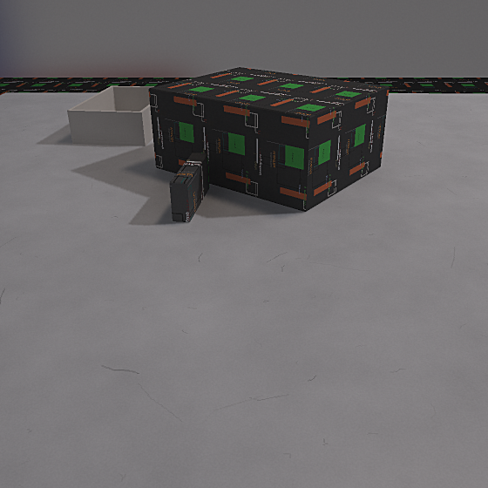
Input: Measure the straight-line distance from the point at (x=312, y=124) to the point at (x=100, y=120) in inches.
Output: 10.2 in.
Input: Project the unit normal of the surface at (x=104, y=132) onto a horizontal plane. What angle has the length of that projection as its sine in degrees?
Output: 90 degrees.
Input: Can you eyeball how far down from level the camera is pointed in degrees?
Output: 28 degrees.
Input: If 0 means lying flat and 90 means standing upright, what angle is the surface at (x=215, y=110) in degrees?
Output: 90 degrees.
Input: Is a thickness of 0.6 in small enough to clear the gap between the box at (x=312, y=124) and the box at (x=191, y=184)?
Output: No.
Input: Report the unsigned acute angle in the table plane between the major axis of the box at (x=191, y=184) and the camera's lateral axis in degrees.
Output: 81 degrees.
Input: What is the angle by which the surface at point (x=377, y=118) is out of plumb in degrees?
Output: 0 degrees.
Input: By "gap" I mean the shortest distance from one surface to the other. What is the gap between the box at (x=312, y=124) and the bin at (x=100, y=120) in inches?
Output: 2.2 in.
